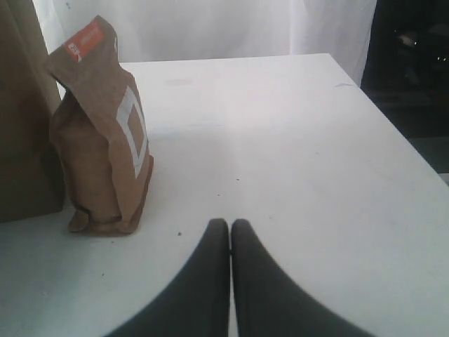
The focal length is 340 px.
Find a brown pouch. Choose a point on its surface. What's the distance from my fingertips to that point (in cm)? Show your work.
Where the fingertips would meet: at (222, 246), depth ~ 12.0 cm
Brown pouch: at (99, 138), depth ~ 28.2 cm
Forward = object depth - fingertip depth = 28.2 - 12.0 = 16.2 cm
Right of the fingertips ~ -10.0 cm
Down from the fingertips ~ -4.5 cm
Total distance = sqrt(forward**2 + right**2 + down**2) = sqrt(16.2**2 + (-10.0)**2 + (-4.5)**2) = 19.6 cm
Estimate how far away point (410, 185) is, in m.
0.39
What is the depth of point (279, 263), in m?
0.31
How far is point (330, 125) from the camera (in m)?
0.50
